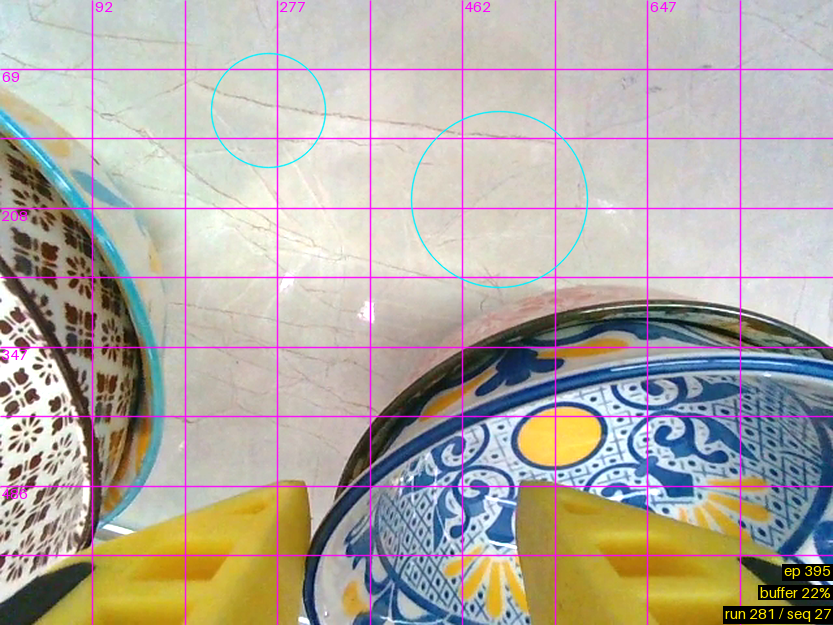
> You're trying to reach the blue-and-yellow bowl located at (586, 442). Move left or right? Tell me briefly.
Right!
